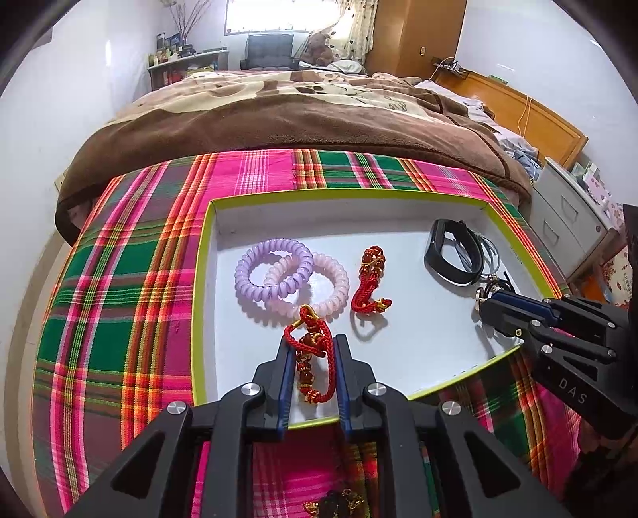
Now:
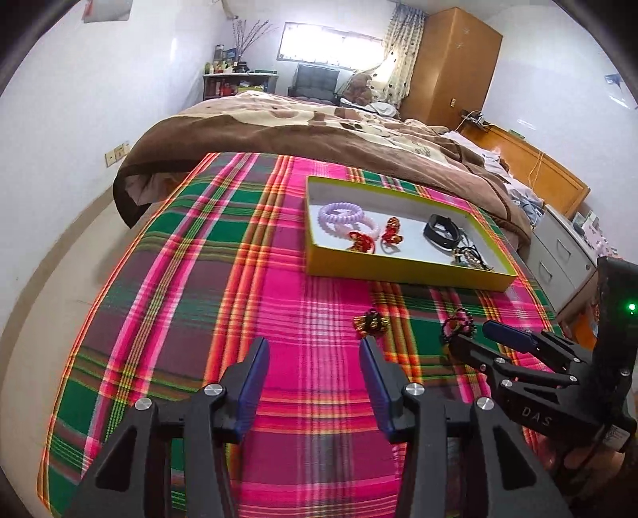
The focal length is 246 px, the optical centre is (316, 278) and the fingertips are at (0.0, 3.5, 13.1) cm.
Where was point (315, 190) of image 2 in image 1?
[233, 219]
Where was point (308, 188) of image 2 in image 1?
[212, 225]
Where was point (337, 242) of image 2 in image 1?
[265, 333]
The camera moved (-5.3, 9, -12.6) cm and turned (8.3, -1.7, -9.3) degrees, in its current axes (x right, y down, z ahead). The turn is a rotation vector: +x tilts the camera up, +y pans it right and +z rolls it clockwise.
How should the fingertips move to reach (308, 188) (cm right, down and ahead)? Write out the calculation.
Match in image 1: (212, 225)
Lens distortion: small
Without the rotation = (212, 225) rotated by (-8.3, 1.7, 9.3) degrees = (230, 247)
Shift in x = 230 − 308 = -78 px
Pixels from centre = 230 − 316 = -86 px
Depth = (focal length × move right − pixels from centre × move ahead) / shift = (246 × (-5.3) − (-86) × (-12.6)) / (-78) = (-1303.8 − 1083.6) / (-78) = -2387.4 / (-78) = 30.6 cm
Right of the camera ≈ -1.0 cm
Down from the camera ≈ -11.8 cm
Offset = (right, down, depth) − fingertips = (-1.0, -11.8, 30.6) − (0.0, 3.5, 13.1) = (-1.0, -15.3, 17.5) cm
Between the fingers? no
